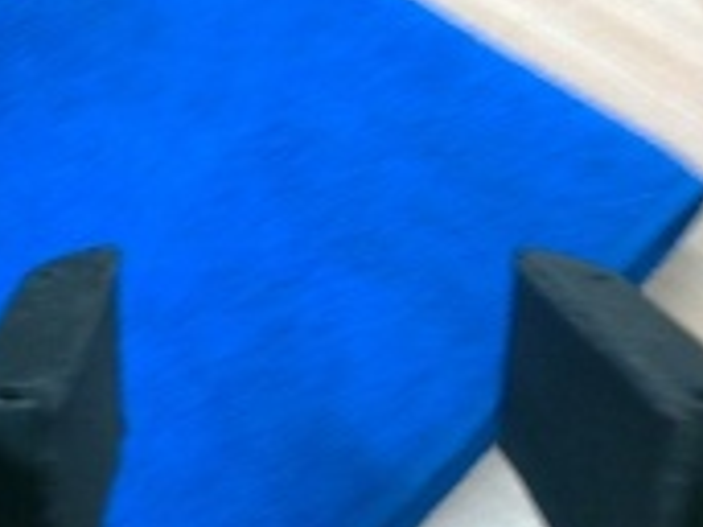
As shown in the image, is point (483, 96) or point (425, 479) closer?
point (425, 479)

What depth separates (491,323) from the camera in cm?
15.9

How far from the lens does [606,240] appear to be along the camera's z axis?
165 mm

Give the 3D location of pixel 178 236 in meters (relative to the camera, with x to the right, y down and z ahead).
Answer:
(-0.033, -0.005, 0.169)

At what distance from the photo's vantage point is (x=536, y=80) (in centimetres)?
18.5

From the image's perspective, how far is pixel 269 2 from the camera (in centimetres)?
20.1

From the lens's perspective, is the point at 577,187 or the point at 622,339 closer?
the point at 622,339

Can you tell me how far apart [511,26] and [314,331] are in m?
0.113

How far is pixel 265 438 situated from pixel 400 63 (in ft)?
0.280

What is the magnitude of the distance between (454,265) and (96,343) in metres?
0.095

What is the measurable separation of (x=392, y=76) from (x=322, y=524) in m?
0.093

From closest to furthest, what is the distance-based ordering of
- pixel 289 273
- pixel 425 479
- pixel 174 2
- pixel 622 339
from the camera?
pixel 622 339, pixel 425 479, pixel 289 273, pixel 174 2

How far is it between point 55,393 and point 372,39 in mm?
141

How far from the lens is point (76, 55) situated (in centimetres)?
19.0

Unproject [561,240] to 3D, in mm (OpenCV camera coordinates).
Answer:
(37, -4, 166)

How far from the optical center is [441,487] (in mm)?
152

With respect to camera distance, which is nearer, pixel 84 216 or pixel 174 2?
pixel 84 216

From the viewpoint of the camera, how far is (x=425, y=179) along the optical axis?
0.572ft

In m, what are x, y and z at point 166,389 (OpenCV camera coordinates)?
(-0.032, 0.021, 0.149)

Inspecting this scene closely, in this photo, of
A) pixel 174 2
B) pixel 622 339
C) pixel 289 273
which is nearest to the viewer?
pixel 622 339

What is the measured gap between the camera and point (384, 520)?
0.142 m

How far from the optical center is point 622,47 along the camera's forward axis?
0.750 feet

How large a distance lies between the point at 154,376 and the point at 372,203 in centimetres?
5.3
